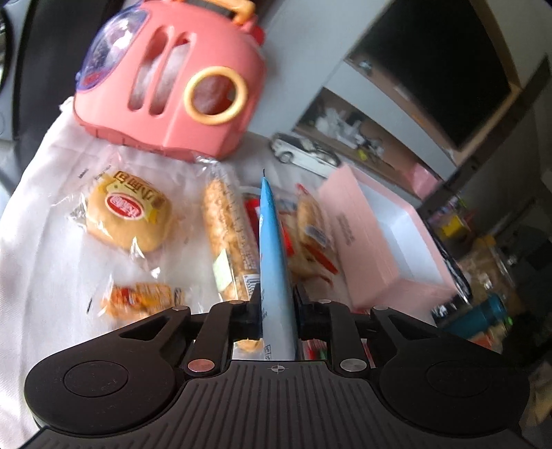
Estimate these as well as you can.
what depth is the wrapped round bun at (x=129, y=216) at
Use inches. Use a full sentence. From where the picture was taken, the wrapped round bun at (x=129, y=216) is about 5.8 inches away.
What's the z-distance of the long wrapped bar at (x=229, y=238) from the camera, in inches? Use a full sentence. In camera coordinates, the long wrapped bar at (x=229, y=238) has a depth of 7.3 inches.
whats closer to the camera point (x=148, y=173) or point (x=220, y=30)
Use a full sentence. Point (x=148, y=173) and point (x=220, y=30) differ in depth, and the closer of them is point (x=220, y=30).
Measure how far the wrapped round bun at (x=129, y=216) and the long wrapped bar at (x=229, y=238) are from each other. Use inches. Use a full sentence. The real-world distance between the wrapped round bun at (x=129, y=216) and the long wrapped bar at (x=229, y=238) is approximately 2.9 inches.
